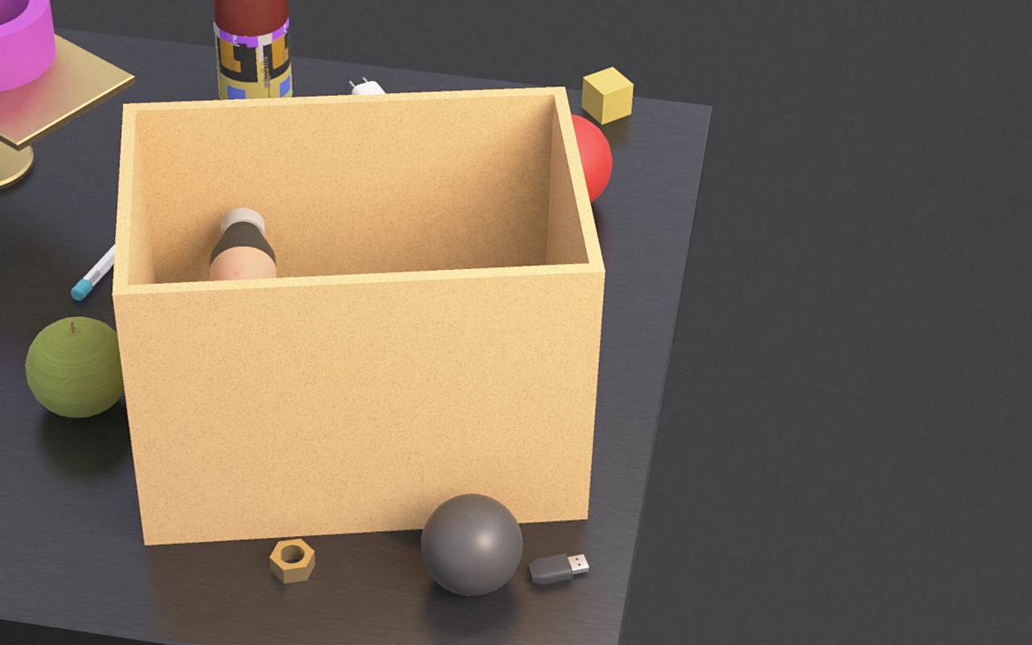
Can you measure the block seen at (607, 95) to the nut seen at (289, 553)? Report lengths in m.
0.6
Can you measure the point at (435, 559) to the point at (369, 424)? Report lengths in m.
0.1
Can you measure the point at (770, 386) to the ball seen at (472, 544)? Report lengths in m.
1.5
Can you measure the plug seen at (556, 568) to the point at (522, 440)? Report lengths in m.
0.1
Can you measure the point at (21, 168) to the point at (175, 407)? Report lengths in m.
0.5
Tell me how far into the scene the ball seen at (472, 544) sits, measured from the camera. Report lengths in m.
1.3
